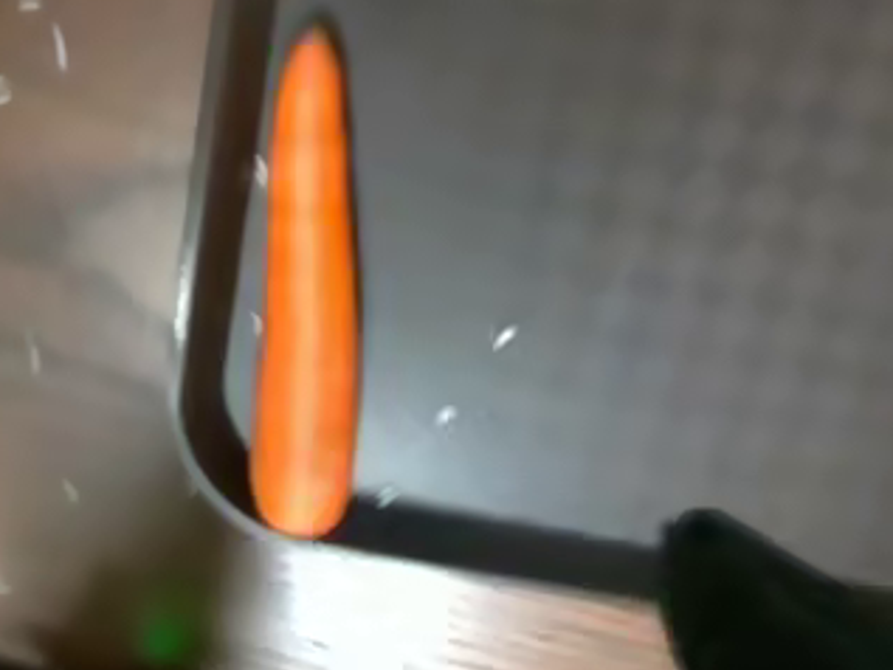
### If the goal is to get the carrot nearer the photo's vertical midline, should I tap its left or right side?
left

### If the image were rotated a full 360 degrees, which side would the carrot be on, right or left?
left

